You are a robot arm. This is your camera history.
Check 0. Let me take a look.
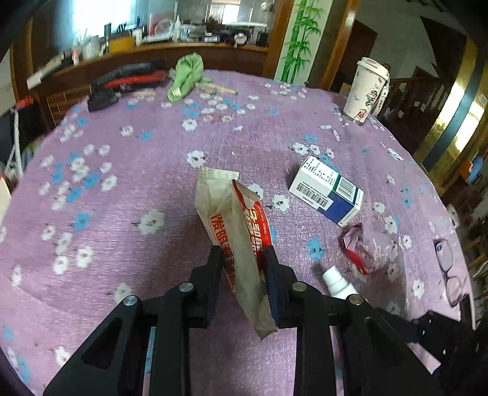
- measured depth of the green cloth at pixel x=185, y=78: 31.0 cm.
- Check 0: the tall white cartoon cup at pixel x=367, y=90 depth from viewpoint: 32.3 cm.
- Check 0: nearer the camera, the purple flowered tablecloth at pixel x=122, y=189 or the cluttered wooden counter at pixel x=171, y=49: The purple flowered tablecloth.
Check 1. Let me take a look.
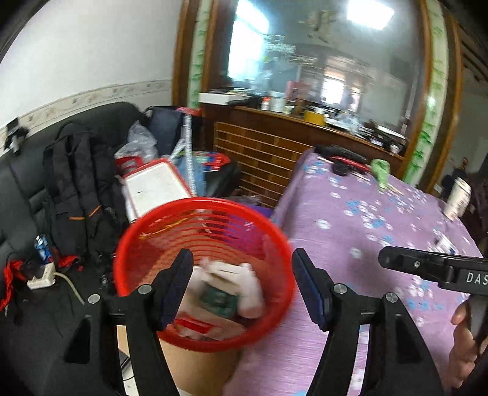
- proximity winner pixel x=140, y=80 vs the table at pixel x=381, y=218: The table at pixel x=381, y=218.
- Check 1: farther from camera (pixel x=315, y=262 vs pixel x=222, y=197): Pixel x=222, y=197.
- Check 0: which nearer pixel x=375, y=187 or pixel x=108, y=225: Pixel x=108, y=225.
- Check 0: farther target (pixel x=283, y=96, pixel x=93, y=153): Pixel x=283, y=96.
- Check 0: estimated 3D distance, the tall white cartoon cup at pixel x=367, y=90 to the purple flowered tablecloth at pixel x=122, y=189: 53.3 cm.
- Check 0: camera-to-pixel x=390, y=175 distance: 27.3 cm.
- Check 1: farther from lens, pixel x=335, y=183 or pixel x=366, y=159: Pixel x=366, y=159.
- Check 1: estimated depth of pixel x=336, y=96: 81.7 cm.
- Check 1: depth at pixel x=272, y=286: 21.7 cm.
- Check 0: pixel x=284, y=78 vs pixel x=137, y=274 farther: Pixel x=284, y=78.
